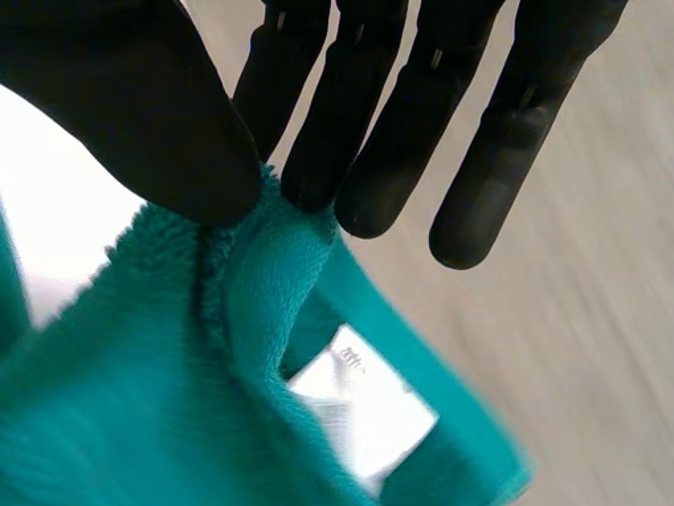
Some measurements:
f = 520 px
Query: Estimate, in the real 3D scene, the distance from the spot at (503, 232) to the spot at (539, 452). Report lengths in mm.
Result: 231mm
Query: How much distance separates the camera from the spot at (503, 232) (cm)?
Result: 57.3cm
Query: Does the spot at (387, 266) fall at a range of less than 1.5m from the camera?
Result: yes
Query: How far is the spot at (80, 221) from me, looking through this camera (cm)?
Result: 31.1cm
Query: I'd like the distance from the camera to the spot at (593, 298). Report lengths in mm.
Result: 545mm
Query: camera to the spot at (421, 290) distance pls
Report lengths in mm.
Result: 594mm
